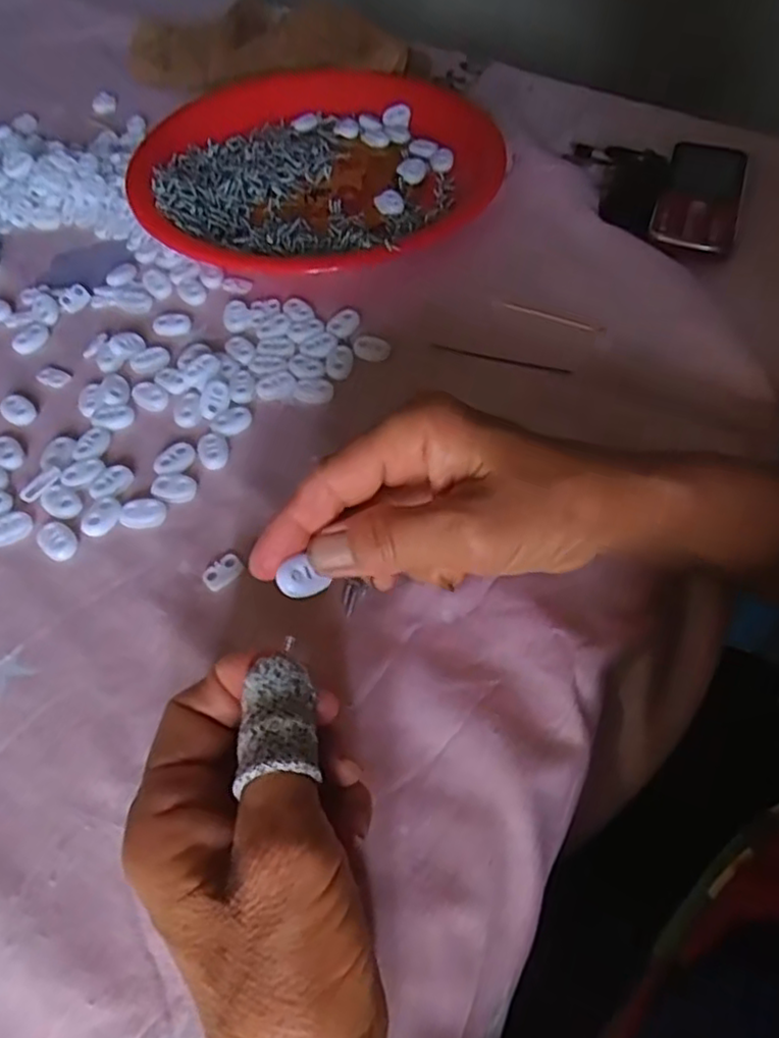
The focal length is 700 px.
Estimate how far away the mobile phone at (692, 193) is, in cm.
46.7
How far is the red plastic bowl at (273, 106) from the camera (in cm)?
49.7
